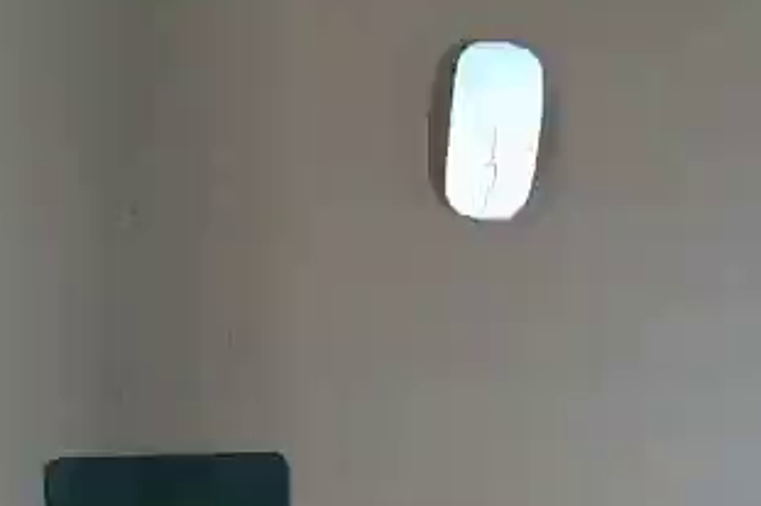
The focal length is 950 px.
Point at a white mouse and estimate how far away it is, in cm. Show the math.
Position in the image: (500, 79)
Edges: (484, 217), (504, 42)
Apparent size = sqrt((504 - 484)**2 + (217 - 42)**2) = 176 px
Physical size ~ 11.1 cm
Distance = focal length * physical size / apparent size = 950 * 11.1 / 176 = 59.9 cm
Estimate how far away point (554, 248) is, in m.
0.626
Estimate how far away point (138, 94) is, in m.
0.607
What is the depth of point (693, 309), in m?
0.633
